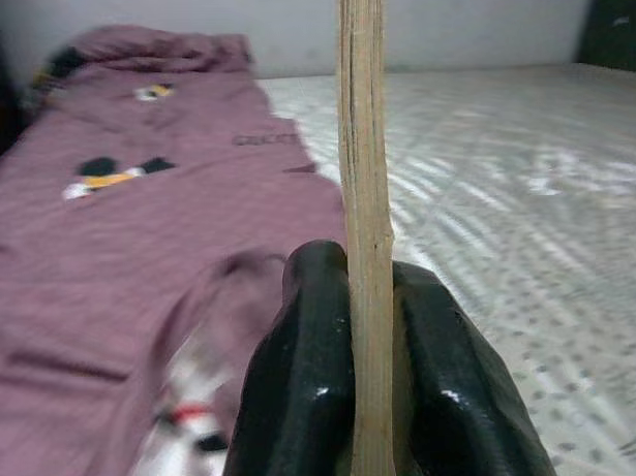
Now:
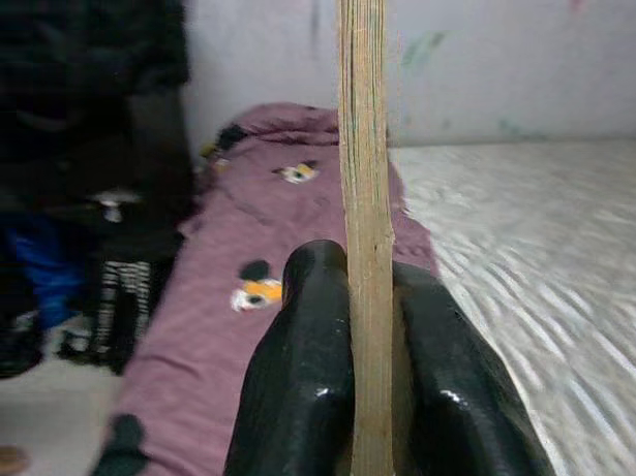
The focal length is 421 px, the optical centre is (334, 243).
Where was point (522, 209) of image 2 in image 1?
[389, 112]
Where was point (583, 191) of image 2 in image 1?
[443, 99]
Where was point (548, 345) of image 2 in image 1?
[419, 196]
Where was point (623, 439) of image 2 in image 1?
[489, 247]
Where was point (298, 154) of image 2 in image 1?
[152, 79]
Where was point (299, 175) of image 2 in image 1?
[153, 94]
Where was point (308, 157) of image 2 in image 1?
[164, 81]
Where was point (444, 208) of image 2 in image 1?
[314, 115]
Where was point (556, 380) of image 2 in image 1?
[428, 217]
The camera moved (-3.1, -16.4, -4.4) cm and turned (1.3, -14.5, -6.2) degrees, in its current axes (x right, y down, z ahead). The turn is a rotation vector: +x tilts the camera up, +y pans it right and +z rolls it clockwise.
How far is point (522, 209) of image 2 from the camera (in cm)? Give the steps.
In image 1: (389, 112)
Lens distortion: small
With the camera's turn undone = (389, 112) rotated by (-1.3, 14.5, 6.2) degrees = (517, 126)
Parallax in y = 126 - 209 = -83 px
Pixels from centre = 126 - 243 = -117 px
Depth = (focal length × move down - pixels from centre × move ahead) / parallax = (421 × (-16.4) - (-117) × (-4.4)) / (-83) = (-6904.4 - 514.8) / (-83) = -7419.2 / (-83) = 89.4 cm
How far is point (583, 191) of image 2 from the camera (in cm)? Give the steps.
In image 1: (443, 99)
Lens distortion: small
With the camera's turn undone = (443, 99) rotated by (-1.3, 14.5, 6.2) degrees = (583, 114)
Parallax in y = 114 - 191 = -77 px
Pixels from centre = 114 - 243 = -129 px
Depth = (focal length × move down - pixels from centre × move ahead) / parallax = (421 × (-16.4) - (-129) × (-4.4)) / (-77) = (-6904.4 - 567.6) / (-77) = -7472 / (-77) = 97.0 cm
